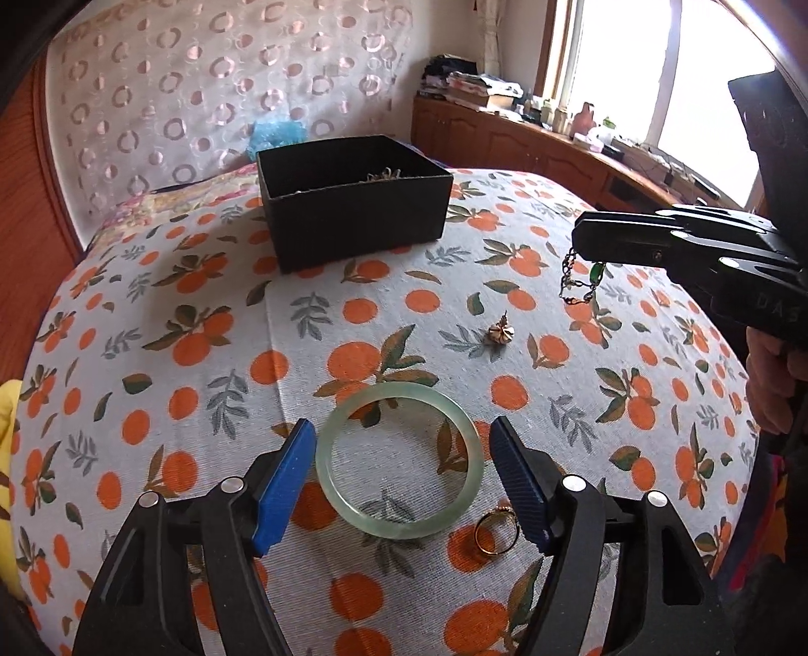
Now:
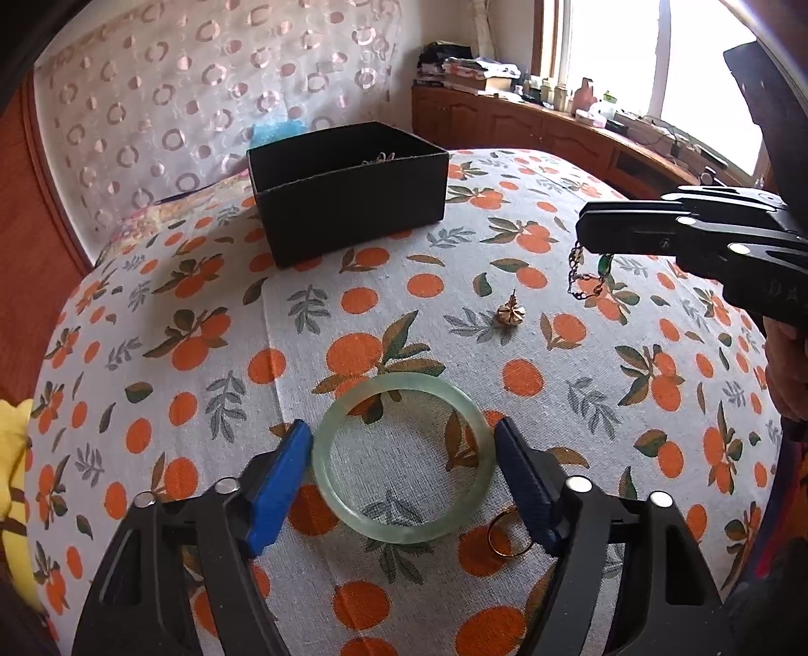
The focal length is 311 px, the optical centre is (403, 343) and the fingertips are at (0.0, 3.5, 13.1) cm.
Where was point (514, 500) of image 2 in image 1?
[501, 502]
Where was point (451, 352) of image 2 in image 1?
[445, 365]
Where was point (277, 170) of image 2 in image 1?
[285, 176]
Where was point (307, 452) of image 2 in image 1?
[311, 453]
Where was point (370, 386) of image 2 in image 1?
[370, 393]
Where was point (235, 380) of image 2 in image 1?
[238, 379]
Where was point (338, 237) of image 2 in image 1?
[342, 248]
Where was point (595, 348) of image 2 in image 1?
[577, 368]
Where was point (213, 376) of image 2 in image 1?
[215, 373]
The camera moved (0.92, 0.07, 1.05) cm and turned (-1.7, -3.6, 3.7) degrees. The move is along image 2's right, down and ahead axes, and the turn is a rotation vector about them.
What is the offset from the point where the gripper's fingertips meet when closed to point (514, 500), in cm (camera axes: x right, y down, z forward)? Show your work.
Match in image 1: (501, 502)
Lens distortion: large, but it has little effect on this depth
With the camera's turn undone = (501, 502) rotated by (1.7, 3.6, -3.7) degrees = (531, 487)
Shift in x = 531 − 514 = 17 px
Pixels from centre = 531 − 403 = 128 px
Depth = (focal length × move right − pixels from centre × move ahead) / shift = (311 × 0.92 − 128 × 1.05) / 17 = (286.12 − 134.4) / 17 = 151.72 / 17 = 8.9 cm
Right of the camera ≈ 3.7 cm
Down from the camera ≈ 5.2 cm
From the fingertips = (right, down, depth) − fingertips = (3.7, 5.2, 8.9) − (0.0, 3.5, 13.1) = (3.7, 1.7, -4.2) cm
Between the fingers? maybe
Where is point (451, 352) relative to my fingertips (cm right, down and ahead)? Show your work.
Match in image 1: (445, 365)
Lens distortion: small
With the camera's turn undone = (445, 365) rotated by (1.7, 3.6, -3.7) degrees = (466, 353)
Shift in x = 466 − 451 = 15 px
Pixels from centre = 466 − 403 = 63 px
Depth = (focal length × move right − pixels from centre × move ahead) / shift = (311 × 0.92 − 63 × 1.05) / 15 = (286.12 − 66.15) / 15 = 219.97 / 15 = 14.7 cm
Right of the camera = (x − centre x) × depth / focal length = (451 − 403) × 14.7 / 311 = 2.3 cm
Down from the camera = (y − centre y) × depth / focal length = (352 − 343) × 14.7 / 311 = 0.4 cm
From the fingertips = (right, down, depth) − fingertips = (2.3, 0.4, 14.7) − (0.0, 3.5, 13.1) = (2.3, -3.1, 1.6) cm
Between the fingers? no
